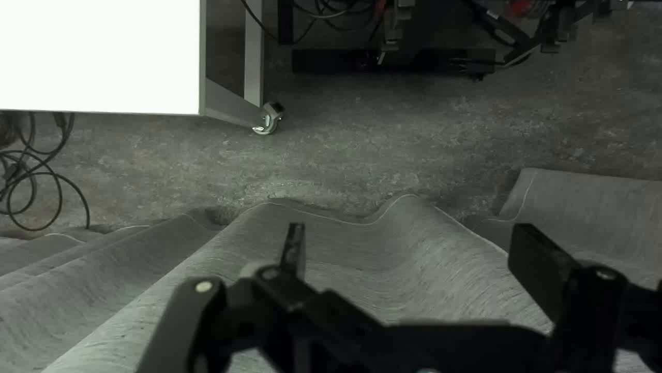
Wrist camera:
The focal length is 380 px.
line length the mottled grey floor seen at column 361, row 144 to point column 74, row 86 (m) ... 0.871
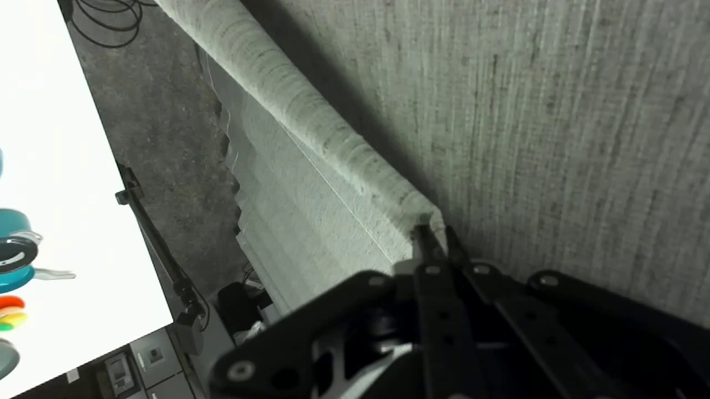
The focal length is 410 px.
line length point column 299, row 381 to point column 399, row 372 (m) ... 0.021
